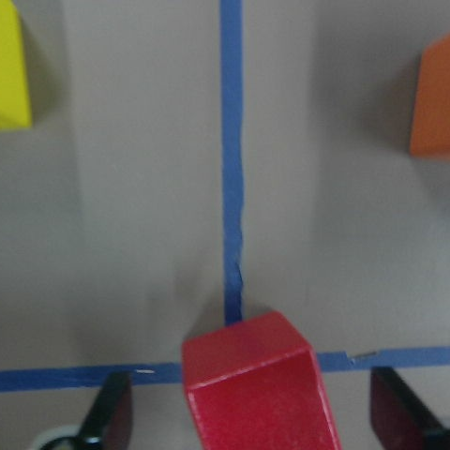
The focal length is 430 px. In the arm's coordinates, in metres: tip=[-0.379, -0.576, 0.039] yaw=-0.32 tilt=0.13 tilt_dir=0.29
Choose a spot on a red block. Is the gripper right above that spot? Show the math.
Red block: at (252, 379)
Where the gripper would land: (248, 382)
Gap right in the image ≈ 0.000 m
Gap up in the image ≈ 0.003 m
Image right, in the arm's axes = (cos(yaw), sin(yaw)) = (cos(-0.32), sin(-0.32)) = (0.949, -0.315)
Image up, in the arm's axes = (-sin(yaw), cos(yaw)) = (0.315, 0.949)
Move = gap right × image right + gap up × image up = 0.000 × (0.949, -0.315) + 0.003 × (0.315, 0.949) = (0.001, 0.003) m
New position = tip + move = (-0.379, -0.576) + (0.001, 0.003) = (-0.378, -0.573) m
Distance to move = √(0.001² + 0.003²) = 0.003 m
Lined up (within 0.02 m)? 0.003 < 0.02, so yes
